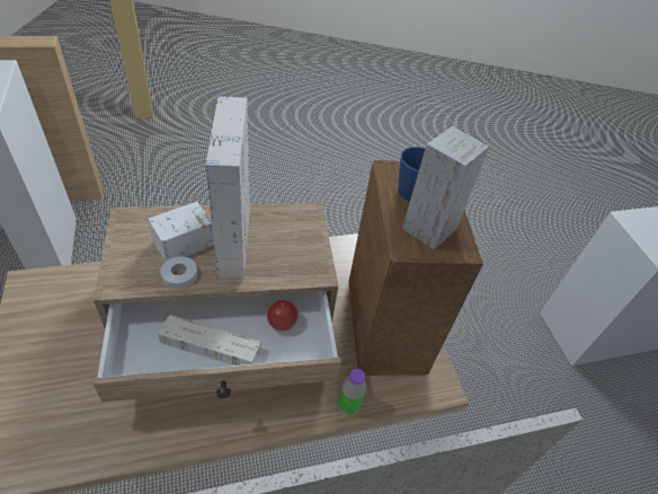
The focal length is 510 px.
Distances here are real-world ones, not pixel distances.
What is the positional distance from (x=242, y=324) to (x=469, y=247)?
1.668 ft

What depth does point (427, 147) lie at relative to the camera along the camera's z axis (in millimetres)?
791

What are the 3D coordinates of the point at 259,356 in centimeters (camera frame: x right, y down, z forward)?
(-14.3, 22.8, 105.3)

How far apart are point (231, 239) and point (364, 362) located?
1.328 ft

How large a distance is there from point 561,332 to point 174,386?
198.6cm

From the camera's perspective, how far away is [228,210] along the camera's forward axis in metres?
0.93

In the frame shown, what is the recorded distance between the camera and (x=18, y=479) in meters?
0.95

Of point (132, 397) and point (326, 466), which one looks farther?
point (132, 397)

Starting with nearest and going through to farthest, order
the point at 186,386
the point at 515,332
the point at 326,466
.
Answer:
the point at 326,466 → the point at 186,386 → the point at 515,332

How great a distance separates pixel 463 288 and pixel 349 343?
1.247 feet

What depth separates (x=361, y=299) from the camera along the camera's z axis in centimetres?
115.4

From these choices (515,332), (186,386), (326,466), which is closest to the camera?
(326,466)

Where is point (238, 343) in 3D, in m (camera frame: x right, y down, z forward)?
(-0.183, 0.195, 1.029)

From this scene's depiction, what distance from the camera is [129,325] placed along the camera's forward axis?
1.07 m

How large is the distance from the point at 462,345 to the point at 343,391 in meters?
1.44

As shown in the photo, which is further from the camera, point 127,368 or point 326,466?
point 127,368

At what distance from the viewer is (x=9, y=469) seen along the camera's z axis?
965 mm

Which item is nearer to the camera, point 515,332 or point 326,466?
point 326,466

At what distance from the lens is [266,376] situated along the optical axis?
3.210ft

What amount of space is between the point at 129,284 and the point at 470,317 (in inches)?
71.46

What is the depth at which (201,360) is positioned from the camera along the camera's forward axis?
1.03 m

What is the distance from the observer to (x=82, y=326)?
46.61 inches

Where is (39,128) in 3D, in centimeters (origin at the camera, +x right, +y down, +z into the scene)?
(-124.2, -51.1, 220.5)
